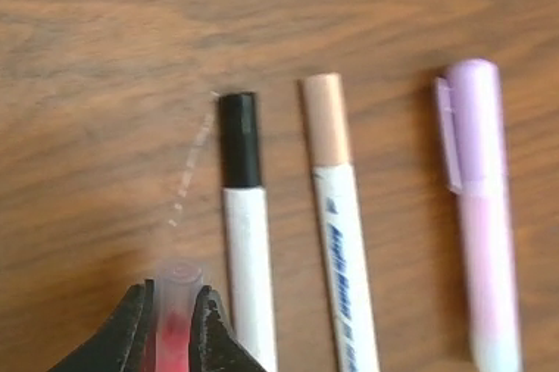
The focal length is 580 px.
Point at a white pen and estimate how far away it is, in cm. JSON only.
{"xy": [325, 121], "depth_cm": 18.9}
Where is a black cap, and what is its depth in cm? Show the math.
Position in the image: (237, 108)
Edge pixels: (236, 93), (242, 187)
Apparent span = √((242 − 236)² + (187 − 93)²) = 94 px
Real span ≈ 2.9 cm
Depth = focal length × real span ÷ apparent span = 580 × 2.9 ÷ 94 = 17.9 cm
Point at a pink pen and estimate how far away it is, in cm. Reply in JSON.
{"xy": [470, 88], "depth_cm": 19.0}
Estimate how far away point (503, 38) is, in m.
0.214
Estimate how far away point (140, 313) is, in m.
0.121
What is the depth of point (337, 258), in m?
0.196
